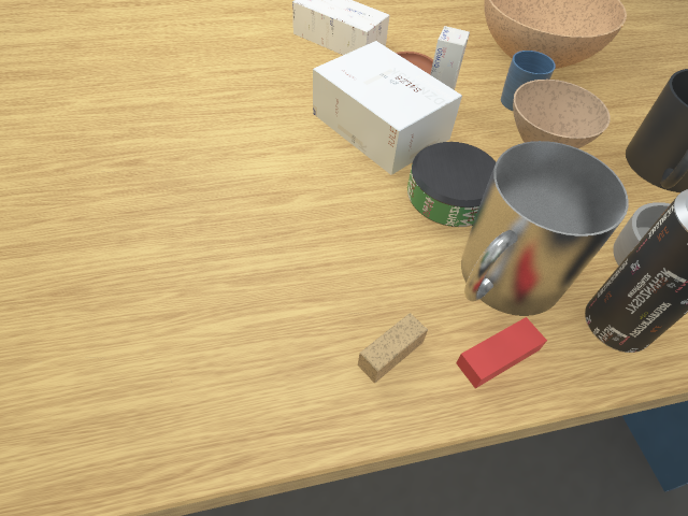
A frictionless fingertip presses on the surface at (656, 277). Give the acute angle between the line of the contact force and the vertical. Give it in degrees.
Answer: 90
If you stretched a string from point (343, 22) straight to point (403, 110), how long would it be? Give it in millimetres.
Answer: 190
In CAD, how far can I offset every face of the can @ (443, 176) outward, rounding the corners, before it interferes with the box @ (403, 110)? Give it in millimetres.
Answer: 13
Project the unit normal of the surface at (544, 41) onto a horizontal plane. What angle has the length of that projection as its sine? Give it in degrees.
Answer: 81
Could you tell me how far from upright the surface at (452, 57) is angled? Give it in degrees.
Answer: 0
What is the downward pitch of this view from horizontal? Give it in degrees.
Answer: 53
